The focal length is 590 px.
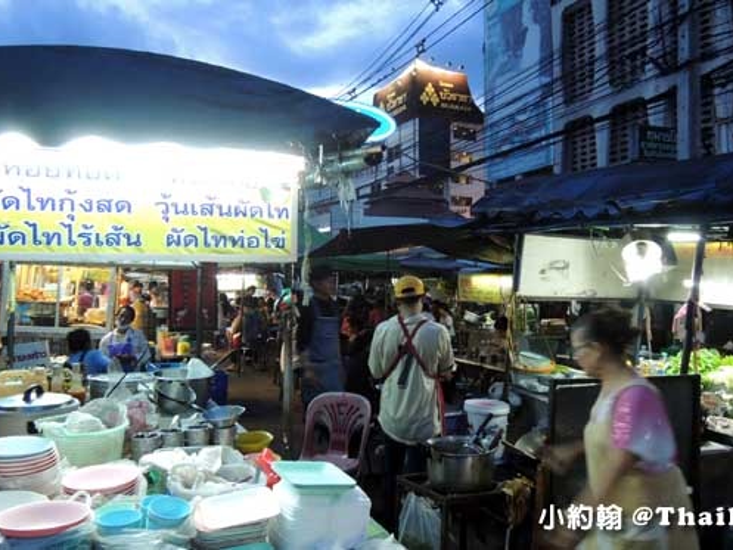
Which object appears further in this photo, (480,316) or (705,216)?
(480,316)

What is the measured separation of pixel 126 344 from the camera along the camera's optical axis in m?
7.23

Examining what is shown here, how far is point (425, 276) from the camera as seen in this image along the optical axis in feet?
64.5

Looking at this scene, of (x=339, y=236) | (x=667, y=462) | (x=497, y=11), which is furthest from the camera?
(x=497, y=11)

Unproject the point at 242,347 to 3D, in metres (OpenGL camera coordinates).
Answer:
(-2.88, -1.68, -13.67)

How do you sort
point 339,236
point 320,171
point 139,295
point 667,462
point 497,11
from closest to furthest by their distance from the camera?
point 667,462
point 320,171
point 339,236
point 139,295
point 497,11

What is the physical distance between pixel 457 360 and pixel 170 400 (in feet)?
23.3

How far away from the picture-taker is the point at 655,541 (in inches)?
99.5

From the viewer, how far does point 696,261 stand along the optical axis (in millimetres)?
4736

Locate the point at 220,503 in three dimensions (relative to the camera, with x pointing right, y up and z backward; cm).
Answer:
(-55, -86, -220)

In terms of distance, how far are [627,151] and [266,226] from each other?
47.7ft

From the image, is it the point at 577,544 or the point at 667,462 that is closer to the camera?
the point at 667,462

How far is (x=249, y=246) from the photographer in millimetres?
3710

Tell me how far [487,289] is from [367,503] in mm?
13077

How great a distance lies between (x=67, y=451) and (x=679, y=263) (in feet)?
23.7

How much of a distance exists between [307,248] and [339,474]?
1.96 meters

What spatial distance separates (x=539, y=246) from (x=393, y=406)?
289 centimetres

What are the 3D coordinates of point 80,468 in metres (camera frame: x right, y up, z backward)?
(-1.27, -0.86, -2.63)

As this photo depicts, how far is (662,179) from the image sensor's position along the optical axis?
469 cm

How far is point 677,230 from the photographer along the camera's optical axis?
6249mm

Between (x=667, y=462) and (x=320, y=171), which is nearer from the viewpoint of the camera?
(x=667, y=462)

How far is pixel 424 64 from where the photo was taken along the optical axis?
3247 centimetres

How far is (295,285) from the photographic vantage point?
13.1ft
